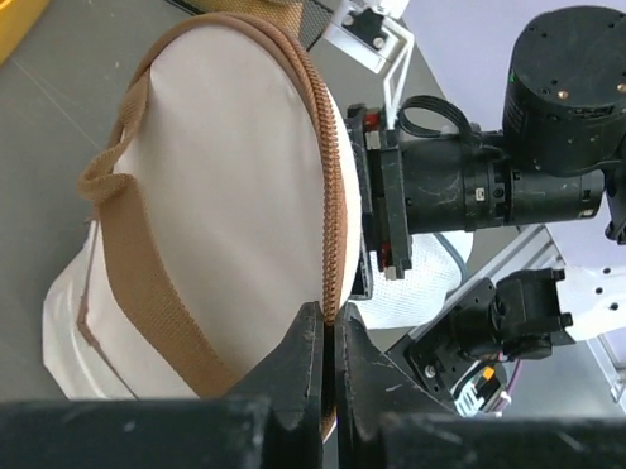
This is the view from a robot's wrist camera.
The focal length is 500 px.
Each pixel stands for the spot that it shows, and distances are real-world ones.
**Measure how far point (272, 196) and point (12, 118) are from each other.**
About 34.9 centimetres

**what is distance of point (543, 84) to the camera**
About 20.0 centimetres

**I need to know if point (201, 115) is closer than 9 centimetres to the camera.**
No

